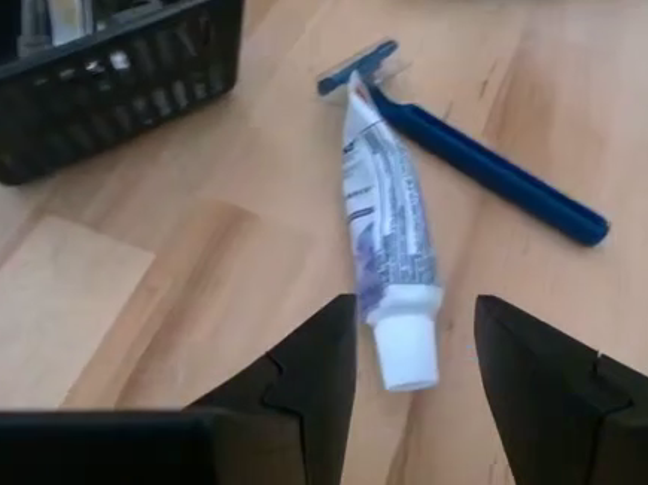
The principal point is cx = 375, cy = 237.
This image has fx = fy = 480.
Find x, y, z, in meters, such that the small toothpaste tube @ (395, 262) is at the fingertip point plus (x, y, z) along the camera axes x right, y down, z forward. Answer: [-0.004, -0.012, 0.029]
